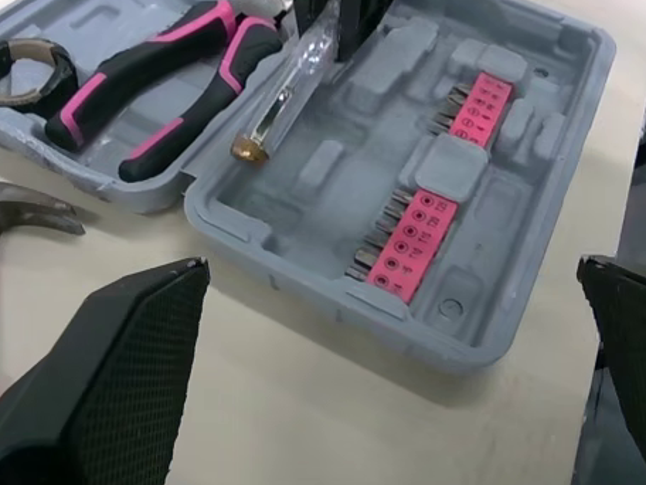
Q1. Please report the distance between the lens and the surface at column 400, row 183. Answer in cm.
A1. 20.7 cm

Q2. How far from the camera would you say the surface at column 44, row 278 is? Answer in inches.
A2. 7.8 in

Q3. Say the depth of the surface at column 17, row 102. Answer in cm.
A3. 22.0 cm

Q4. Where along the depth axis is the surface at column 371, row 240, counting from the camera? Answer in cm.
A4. 19.4 cm

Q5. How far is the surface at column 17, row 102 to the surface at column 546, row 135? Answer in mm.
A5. 211 mm

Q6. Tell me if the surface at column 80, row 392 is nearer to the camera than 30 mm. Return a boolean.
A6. False

